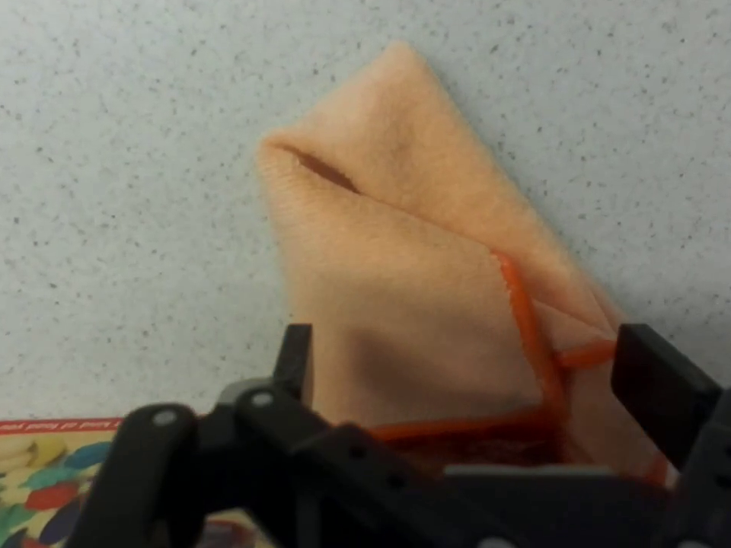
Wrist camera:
[request] What's the camera depth reading for the towel at pixel (x=394, y=266)? Roughly is fine. Answer in a sentence.
[reply] I'd say 7 in.
[request] Looking at this photo, what's the depth of the spot at (x=259, y=280)? Roughly is fine. Tell me briefly.
[reply] Approximately 9 in.
[request] whats closer to the camera the spot at (x=151, y=331) or the spot at (x=90, y=66)
Answer in a sentence.
[reply] The spot at (x=90, y=66) is nearer.
[request] How far is the towel at pixel (x=394, y=266) from the spot at (x=90, y=66)? Roughly is fine. Answer in a sentence.
[reply] It's about 5 in.
[request] Can you tell how far the spot at (x=622, y=311) is from the camera? Roughly is fine. Tell me briefly.
[reply] About 9 in from the camera.
